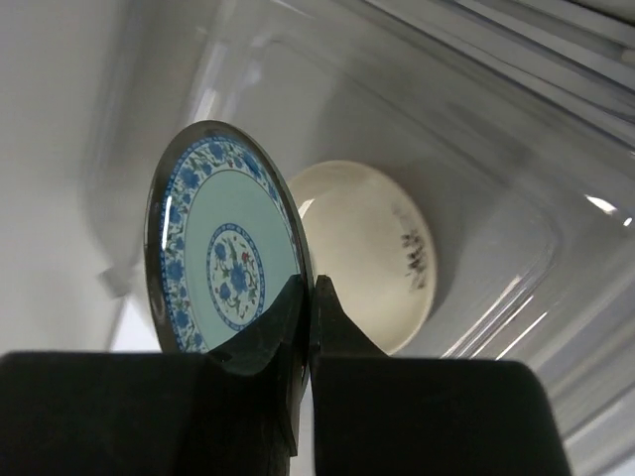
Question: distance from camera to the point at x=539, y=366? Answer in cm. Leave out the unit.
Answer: 24.5

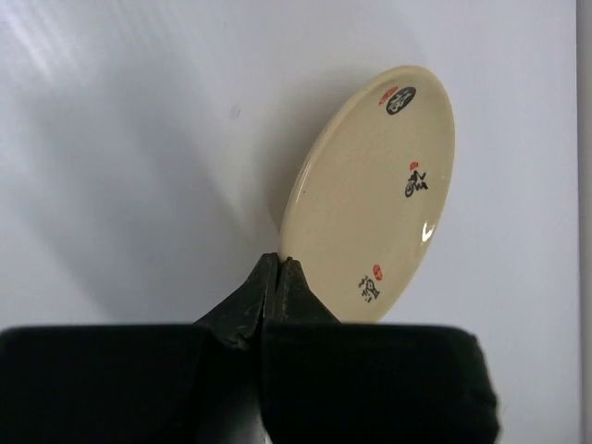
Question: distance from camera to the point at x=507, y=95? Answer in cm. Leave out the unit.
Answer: 27.4

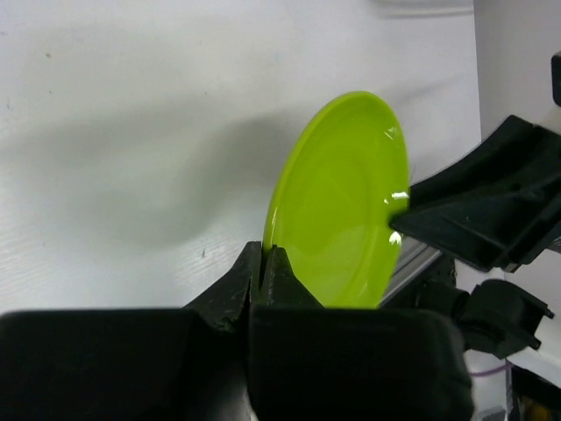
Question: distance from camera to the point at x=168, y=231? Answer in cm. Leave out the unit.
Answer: 27.9

